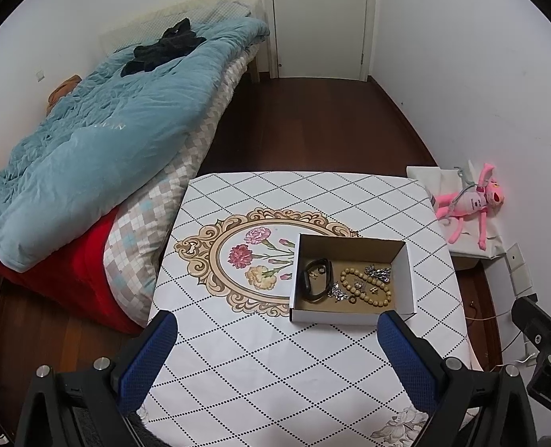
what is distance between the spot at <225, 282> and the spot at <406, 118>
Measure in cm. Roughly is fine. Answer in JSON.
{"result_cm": 164}
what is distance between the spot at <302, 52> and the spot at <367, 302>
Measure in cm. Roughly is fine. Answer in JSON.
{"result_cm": 223}
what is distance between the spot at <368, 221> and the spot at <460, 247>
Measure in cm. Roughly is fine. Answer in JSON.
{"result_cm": 52}
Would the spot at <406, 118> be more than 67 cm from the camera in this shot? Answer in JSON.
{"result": true}
